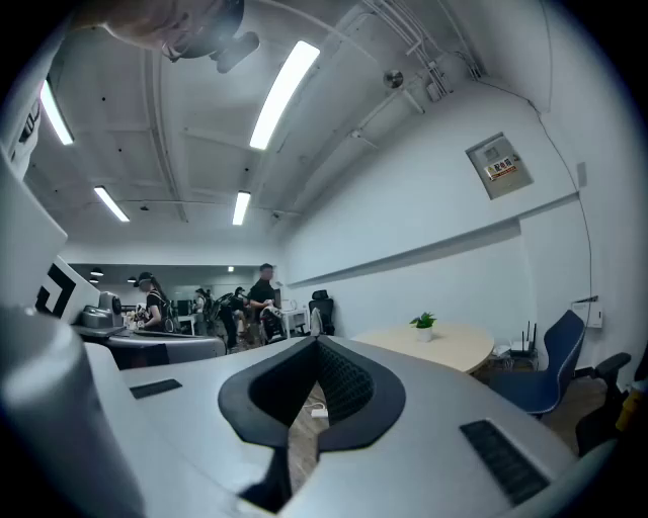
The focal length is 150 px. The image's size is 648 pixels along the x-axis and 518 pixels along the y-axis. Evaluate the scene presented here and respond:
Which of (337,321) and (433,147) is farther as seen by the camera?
(337,321)

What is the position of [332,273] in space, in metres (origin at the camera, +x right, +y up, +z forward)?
(0.177, -0.275, 2.760)

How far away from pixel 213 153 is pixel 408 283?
3.46 metres

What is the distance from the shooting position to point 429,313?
147.7cm

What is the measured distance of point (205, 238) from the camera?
11.048 feet

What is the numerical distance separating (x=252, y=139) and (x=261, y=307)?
7.014 feet

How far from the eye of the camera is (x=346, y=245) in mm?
2385

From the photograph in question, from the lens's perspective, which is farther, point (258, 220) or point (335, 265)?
point (258, 220)

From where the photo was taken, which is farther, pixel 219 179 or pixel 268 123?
pixel 219 179

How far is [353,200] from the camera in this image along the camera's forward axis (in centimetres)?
226.1

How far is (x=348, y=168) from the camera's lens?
232.3 cm

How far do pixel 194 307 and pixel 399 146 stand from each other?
19.452ft

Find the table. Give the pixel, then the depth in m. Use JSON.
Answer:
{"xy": [446, 343], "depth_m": 0.699}

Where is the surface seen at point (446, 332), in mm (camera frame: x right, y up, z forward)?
(869, -522, 843)

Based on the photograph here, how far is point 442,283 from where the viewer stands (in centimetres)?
138.5

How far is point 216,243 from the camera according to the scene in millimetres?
3524

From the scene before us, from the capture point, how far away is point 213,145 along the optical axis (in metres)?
1.71

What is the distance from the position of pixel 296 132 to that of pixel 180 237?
367.1cm
